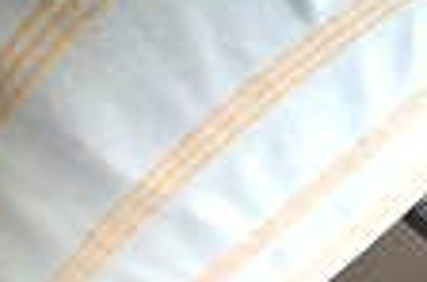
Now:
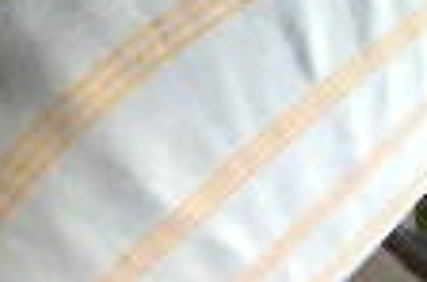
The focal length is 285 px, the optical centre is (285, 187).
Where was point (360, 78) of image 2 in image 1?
[376, 18]
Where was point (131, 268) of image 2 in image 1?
[99, 245]
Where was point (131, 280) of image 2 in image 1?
[101, 257]
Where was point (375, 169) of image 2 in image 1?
[395, 134]
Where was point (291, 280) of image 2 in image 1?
[293, 253]
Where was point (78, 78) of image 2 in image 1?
[4, 39]
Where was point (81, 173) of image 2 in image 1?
[27, 145]
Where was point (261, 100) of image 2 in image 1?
[238, 46]
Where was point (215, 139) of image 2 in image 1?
[180, 96]
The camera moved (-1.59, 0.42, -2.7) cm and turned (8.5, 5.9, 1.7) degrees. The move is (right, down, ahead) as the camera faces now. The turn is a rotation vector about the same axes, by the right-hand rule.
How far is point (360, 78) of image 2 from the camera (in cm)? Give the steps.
Same point in image 1: (376, 18)
Lens distortion: too large to triangulate
Depth by eye ≈ 14.5 cm
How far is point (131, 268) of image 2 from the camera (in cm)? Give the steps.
Same point in image 1: (99, 245)
Lens distortion: too large to triangulate
Depth by eye ≈ 11.9 cm
